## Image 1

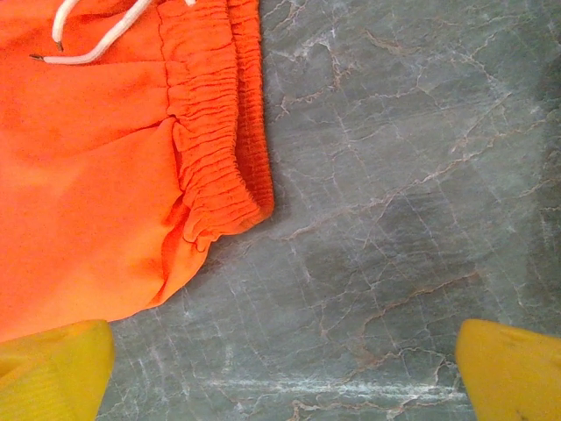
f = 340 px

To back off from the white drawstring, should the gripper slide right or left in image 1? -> right
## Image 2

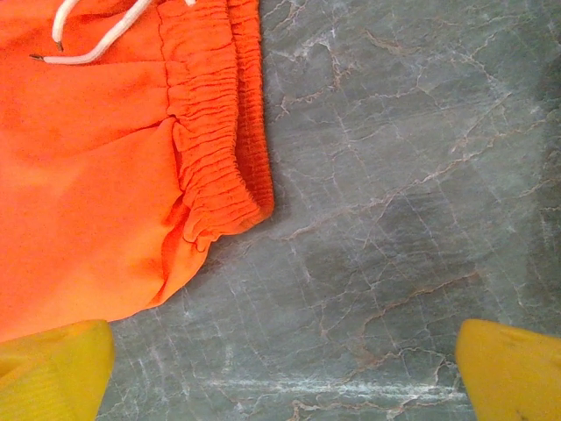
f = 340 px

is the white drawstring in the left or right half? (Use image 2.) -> left
